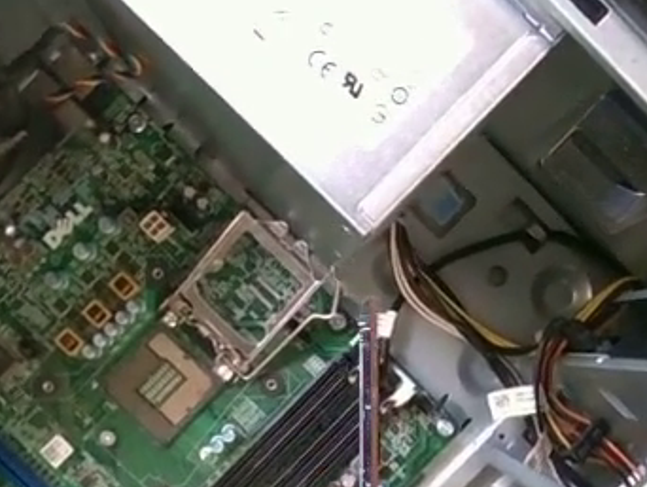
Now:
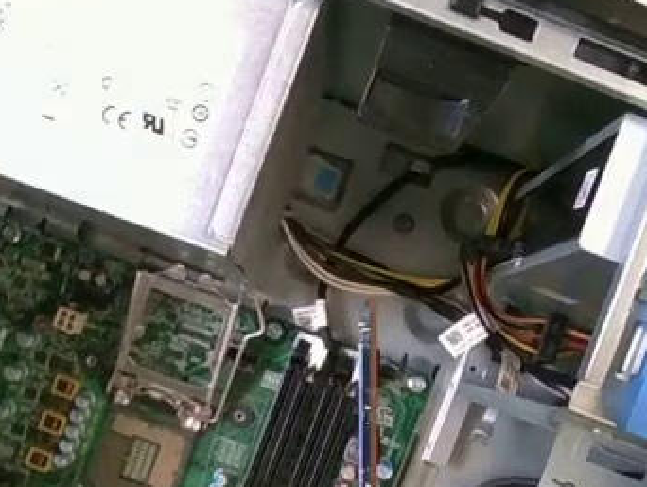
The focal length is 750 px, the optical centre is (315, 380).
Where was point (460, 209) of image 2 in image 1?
[552, 286]
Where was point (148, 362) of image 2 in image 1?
[210, 298]
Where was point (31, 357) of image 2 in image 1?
[103, 244]
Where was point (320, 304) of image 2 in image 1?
[391, 315]
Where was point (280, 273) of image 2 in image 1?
[364, 271]
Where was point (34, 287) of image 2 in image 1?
[136, 181]
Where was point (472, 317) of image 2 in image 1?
[527, 389]
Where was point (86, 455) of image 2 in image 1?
[113, 357]
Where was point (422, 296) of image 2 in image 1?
[486, 350]
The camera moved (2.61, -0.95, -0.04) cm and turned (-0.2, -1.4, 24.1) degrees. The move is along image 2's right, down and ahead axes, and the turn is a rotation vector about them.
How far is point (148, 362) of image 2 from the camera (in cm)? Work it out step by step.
In image 1: (210, 298)
Lens distortion: small
With the camera's turn undone = (210, 298) rotated by (0.2, 1.4, -24.1) degrees = (203, 342)
Parallax in x = 203 - 148 = 55 px
Pixels from centre = 203 - 315 = -112 px
Depth = (focal length * move right - pixels from centre * move ahead) / parallax = (750 * 2.61 - (-112) * (-0.04)) / 55 = (1957.5 - 4.48) / 55 = 1953.02 / 55 = 35.5 cm
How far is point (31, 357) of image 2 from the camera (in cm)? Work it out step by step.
In image 1: (103, 244)
Lens distortion: small
With the camera's turn undone = (103, 244) rotated by (0.2, 1.4, -24.1) degrees = (85, 336)
Parallax in x = 85 - 31 = 54 px
Pixels from centre = 85 - 315 = -230 px
Depth = (focal length * move right - pixels from centre * move ahead) / parallax = (750 * 2.61 - (-230) * (-0.04)) / 54 = (1957.5 - 9.2) / 54 = 1948.3 / 54 = 36.1 cm
